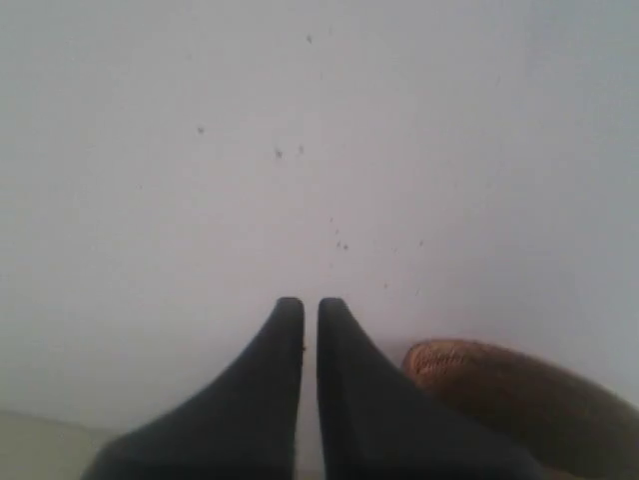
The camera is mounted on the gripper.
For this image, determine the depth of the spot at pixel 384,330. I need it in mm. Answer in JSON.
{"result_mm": 587}
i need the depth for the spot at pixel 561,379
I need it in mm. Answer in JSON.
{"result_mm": 573}
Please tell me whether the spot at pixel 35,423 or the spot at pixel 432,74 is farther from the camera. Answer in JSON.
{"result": "spot at pixel 35,423"}
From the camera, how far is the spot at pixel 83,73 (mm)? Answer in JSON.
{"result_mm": 524}
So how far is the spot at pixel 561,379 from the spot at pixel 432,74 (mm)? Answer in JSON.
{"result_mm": 377}
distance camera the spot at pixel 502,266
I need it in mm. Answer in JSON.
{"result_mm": 567}
